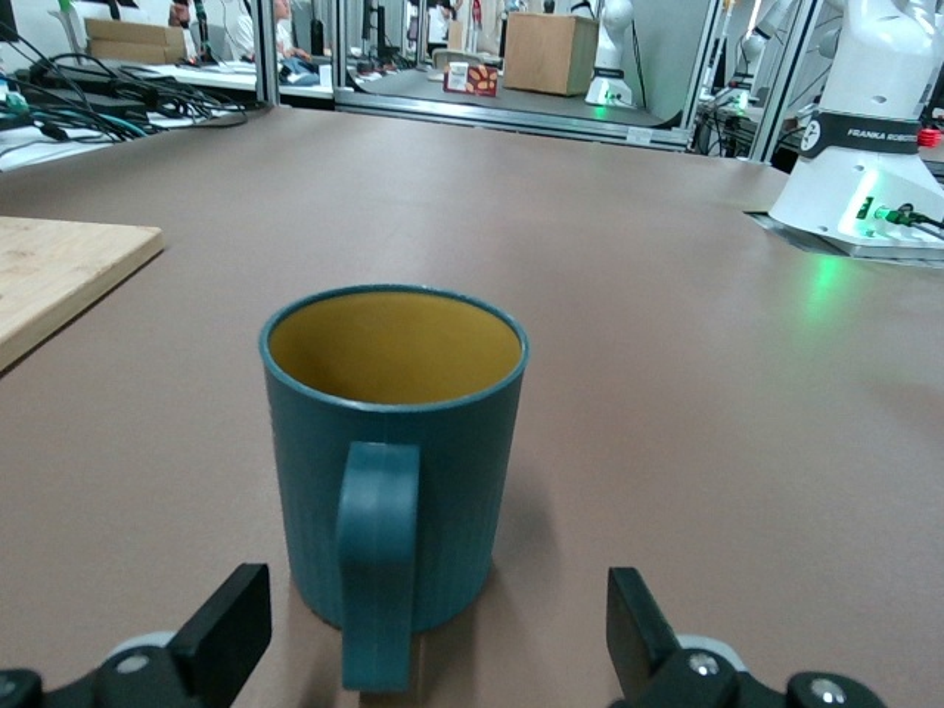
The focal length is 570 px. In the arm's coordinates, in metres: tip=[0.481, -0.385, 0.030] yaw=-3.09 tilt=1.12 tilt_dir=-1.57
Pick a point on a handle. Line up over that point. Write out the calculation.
Handle: pixel (381, 475)
Where the gripper would land: (434, 653)
Gap right in the image: about -0.015 m
Gap up in the image: about -0.007 m (measured in the arm's xy plane; from this camera angle, the point appears above the landing spot)
Image right, in the arm's axes = (cos(yaw), sin(yaw)) = (cos(-3.09), sin(-3.09)) = (-0.999, -0.052)
Image up, in the arm's axes = (-sin(yaw), cos(yaw)) = (0.052, -0.999)
Move = gap right * image right + gap up * image up = -0.015 * (-0.999, -0.052) + (-0.007) * (0.052, -0.999) = (0.015, 0.008) m
Target = tip + move = (0.481, -0.385) + (0.015, 0.008) = (0.496, -0.377) m
Distance to move = sqrt(0.015^2 + 0.008^2) = 0.017 m
Already lined up (within 0.02 m)? 0.017 < 0.02, so yes
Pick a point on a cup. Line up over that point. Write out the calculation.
Cup: pixel (394, 379)
Where the gripper would land: (434, 653)
Gap right in the image: about -0.021 m
Gap up in the image: about 0.076 m
Image right, in the arm's axes = (cos(yaw), sin(yaw)) = (cos(-3.09), sin(-3.09)) = (-0.999, -0.052)
Image up, in the arm's axes = (-sin(yaw), cos(yaw)) = (0.052, -0.999)
Move = gap right * image right + gap up * image up = -0.021 * (-0.999, -0.052) + 0.076 * (0.052, -0.999) = (0.025, -0.075) m
Target = tip + move = (0.481, -0.385) + (0.025, -0.075) = (0.506, -0.460) m
Distance to move = sqrt(0.025^2 + (-0.075)^2) = 0.079 m
Already lined up (within 0.02 m)? 0.079 >= 0.02, so no
